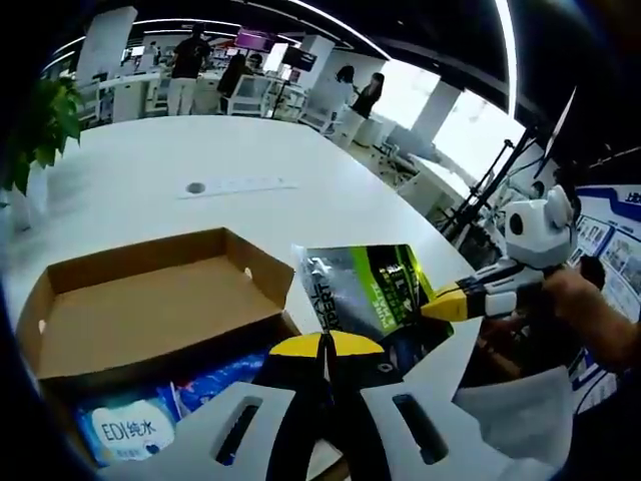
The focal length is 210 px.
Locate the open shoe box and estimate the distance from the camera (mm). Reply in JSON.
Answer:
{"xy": [150, 301], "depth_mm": 151}

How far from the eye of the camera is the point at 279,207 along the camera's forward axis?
1.407 feet

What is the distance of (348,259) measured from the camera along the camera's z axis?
16.6cm

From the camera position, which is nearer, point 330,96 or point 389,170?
point 330,96

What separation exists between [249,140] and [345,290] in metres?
0.668

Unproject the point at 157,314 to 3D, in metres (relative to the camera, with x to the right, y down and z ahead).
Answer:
(-0.156, 0.069, 0.137)

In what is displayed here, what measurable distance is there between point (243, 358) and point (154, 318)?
0.092 metres

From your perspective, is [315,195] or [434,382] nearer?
[434,382]

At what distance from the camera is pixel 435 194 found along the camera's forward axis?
2.678 meters

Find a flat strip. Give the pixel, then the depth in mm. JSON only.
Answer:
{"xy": [235, 186], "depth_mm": 421}

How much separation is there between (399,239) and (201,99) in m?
2.888

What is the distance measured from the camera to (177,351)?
0.110 metres

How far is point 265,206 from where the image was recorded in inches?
16.20

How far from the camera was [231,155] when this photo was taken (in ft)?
1.673

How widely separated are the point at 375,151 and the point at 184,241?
489.2 centimetres

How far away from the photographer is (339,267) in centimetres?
15.5

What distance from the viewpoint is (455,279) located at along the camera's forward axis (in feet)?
1.691

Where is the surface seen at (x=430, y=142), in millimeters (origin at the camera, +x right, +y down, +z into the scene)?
(2363, -2221, 4131)

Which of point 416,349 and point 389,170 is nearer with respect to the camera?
point 416,349
